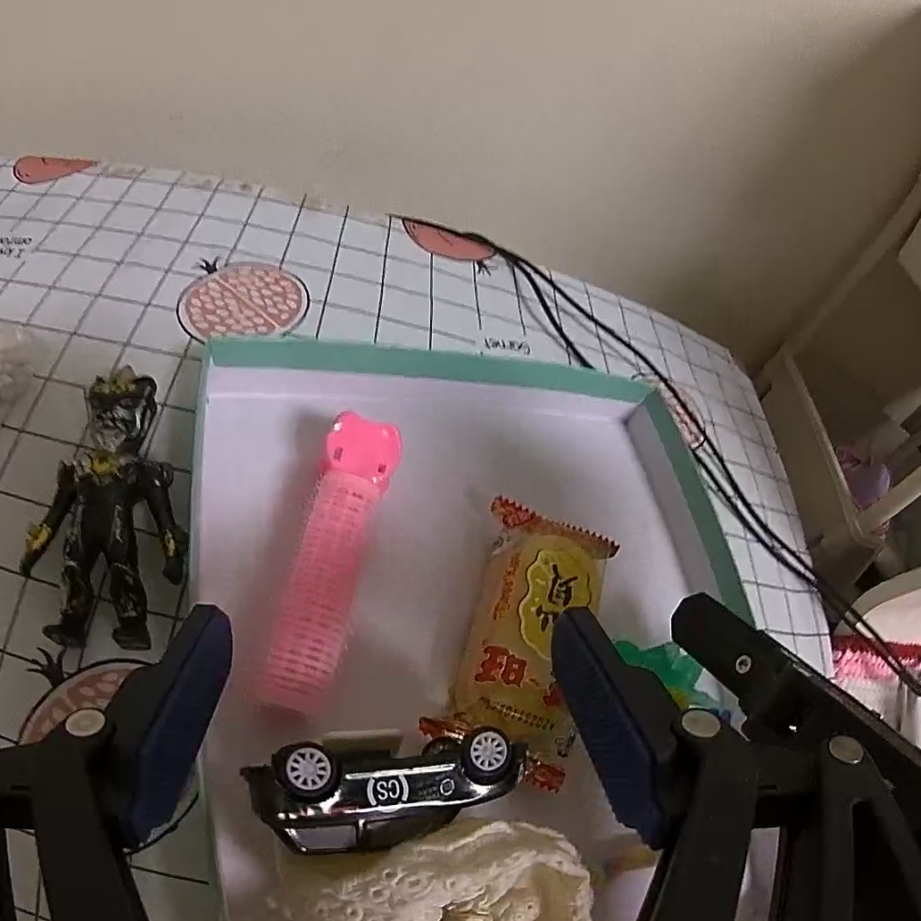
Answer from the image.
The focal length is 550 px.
Could you tell me the width of the pink hair roller near (x=337, y=565)?
0.022 m

The teal-rimmed white box near (x=418, y=355) and the yellow snack packet near (x=534, y=609): distance?
0.117 m

the depth at the yellow snack packet near (x=534, y=609)?
0.179 m

How far is the black toy car near (x=382, y=788) to the pink hair roller near (x=337, y=565)?
0.076 m

Which object, the teal-rimmed white box near (x=418, y=355) or the black toy car near (x=382, y=788), has more distance to the camera?
The teal-rimmed white box

